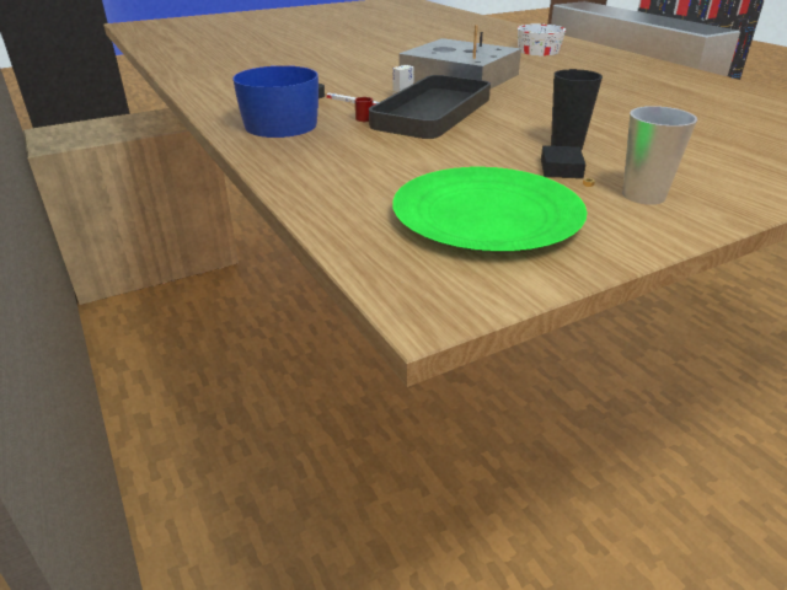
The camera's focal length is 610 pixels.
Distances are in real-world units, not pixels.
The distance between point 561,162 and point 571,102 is 105 millimeters.
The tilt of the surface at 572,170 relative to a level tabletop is 88 degrees.
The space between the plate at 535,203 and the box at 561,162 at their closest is 36 millimeters.
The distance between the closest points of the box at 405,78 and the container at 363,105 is 105 millimeters.
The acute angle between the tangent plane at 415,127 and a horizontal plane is 90 degrees.
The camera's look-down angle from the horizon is 34 degrees.
